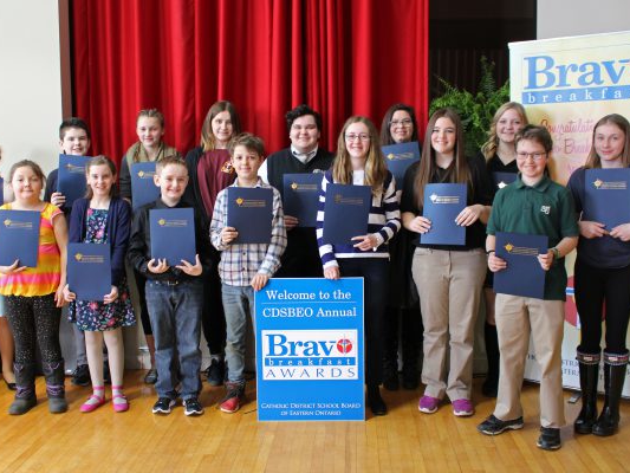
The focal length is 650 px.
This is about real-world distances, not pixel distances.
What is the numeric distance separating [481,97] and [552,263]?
1.37 m

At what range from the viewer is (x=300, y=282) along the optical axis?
3.10 meters

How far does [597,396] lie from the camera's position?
3.34 metres

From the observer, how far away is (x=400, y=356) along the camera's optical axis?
3881mm

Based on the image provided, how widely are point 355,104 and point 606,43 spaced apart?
1414 mm

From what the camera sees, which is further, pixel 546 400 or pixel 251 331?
pixel 251 331

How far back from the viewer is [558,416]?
2829 millimetres

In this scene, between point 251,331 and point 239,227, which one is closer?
point 239,227

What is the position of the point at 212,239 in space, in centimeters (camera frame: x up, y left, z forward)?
(-1, 50, 313)

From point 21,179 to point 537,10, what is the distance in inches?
117

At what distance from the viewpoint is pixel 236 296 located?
3198mm

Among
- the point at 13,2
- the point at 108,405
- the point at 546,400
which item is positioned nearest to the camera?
the point at 546,400

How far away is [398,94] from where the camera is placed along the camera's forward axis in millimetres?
4047

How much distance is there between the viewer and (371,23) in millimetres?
3914

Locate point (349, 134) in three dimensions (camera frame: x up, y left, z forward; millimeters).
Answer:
(483, -162, 3070)

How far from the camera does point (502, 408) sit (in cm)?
299

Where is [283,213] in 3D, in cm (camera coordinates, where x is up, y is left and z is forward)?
(12, 16, 324)

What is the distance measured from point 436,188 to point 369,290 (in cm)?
58

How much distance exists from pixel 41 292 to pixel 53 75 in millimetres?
1542

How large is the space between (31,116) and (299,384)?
245cm

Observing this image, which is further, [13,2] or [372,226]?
[13,2]

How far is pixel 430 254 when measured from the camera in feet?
10.3

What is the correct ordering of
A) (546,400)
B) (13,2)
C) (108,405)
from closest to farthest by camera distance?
1. (546,400)
2. (108,405)
3. (13,2)
